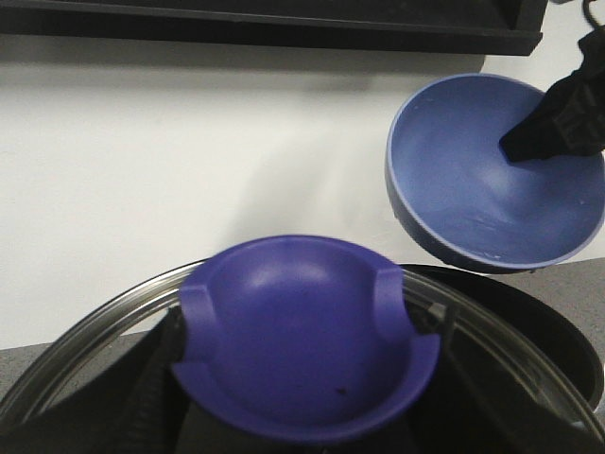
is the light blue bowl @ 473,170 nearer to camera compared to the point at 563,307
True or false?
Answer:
true
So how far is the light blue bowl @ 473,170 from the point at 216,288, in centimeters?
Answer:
approximately 28.3 cm
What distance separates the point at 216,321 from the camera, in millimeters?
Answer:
approximately 106 mm
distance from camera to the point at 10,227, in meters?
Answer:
approximately 0.438 m
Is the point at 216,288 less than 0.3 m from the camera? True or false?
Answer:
true
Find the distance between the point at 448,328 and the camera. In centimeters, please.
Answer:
approximately 9.5 cm
